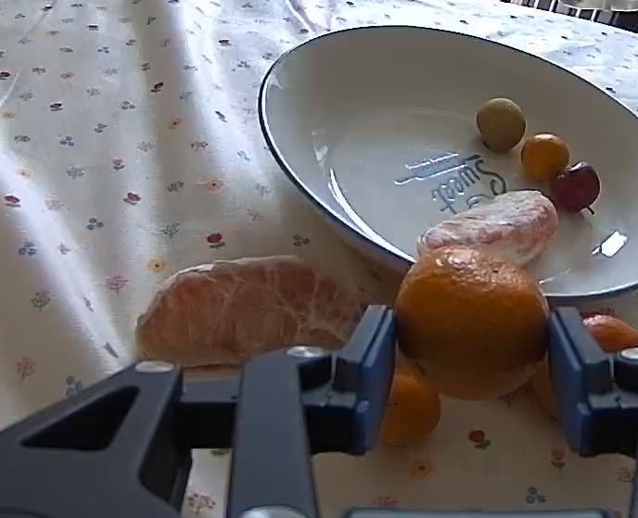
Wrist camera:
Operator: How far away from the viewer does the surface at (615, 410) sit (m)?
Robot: 0.095 m
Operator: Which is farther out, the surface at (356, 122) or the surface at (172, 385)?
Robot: the surface at (356, 122)
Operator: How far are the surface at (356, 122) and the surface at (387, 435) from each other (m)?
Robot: 0.174 m
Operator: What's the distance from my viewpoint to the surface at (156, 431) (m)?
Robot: 0.086 m
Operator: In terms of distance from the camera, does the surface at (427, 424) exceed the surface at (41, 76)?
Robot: no
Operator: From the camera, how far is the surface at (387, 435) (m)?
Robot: 0.215 m
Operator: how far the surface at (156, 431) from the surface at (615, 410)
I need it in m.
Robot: 0.065 m
